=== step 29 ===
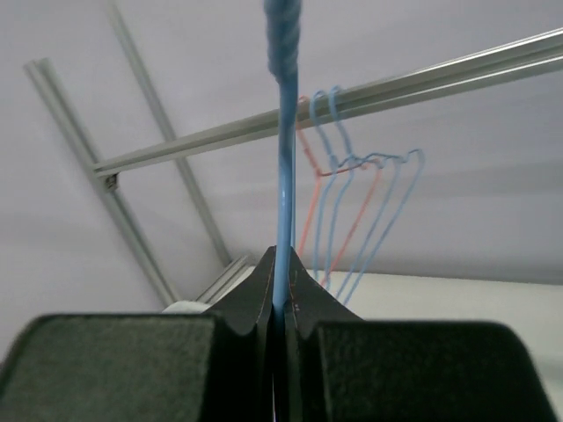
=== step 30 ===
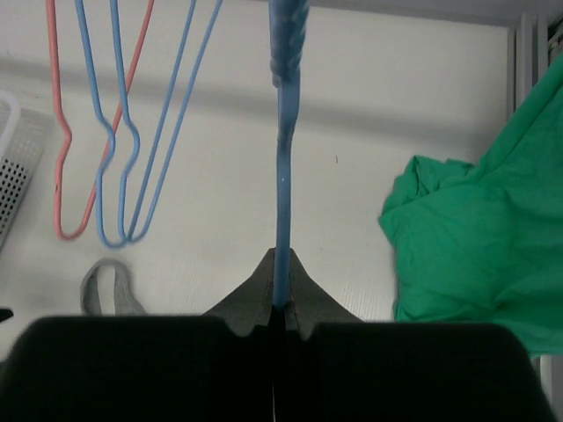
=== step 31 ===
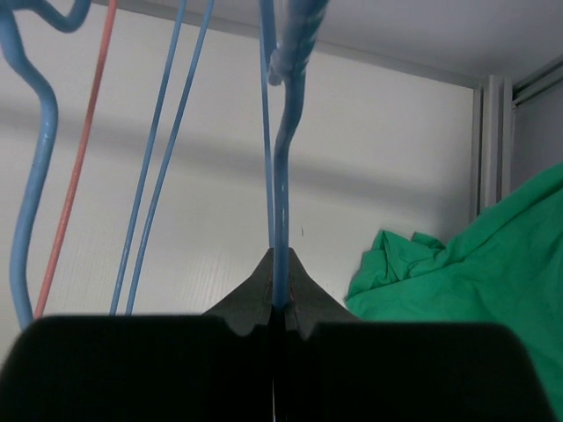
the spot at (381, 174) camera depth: 53.2 centimetres.
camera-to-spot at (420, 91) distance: 56.2 centimetres.
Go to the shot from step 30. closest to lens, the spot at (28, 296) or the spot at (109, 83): The spot at (28, 296).
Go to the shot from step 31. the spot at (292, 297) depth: 9.1 centimetres.
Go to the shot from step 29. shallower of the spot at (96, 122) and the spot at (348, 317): The spot at (348, 317).
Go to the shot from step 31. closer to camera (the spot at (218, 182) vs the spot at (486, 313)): The spot at (486, 313).
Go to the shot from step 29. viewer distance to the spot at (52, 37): 79.4 centimetres.
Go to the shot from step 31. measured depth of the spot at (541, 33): 47.4 centimetres.
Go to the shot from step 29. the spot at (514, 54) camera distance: 29.9 centimetres.
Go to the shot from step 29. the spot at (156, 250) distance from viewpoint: 102.0 centimetres.
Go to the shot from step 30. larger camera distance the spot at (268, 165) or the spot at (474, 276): The spot at (268, 165).
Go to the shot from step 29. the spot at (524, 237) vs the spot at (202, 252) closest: The spot at (524, 237).
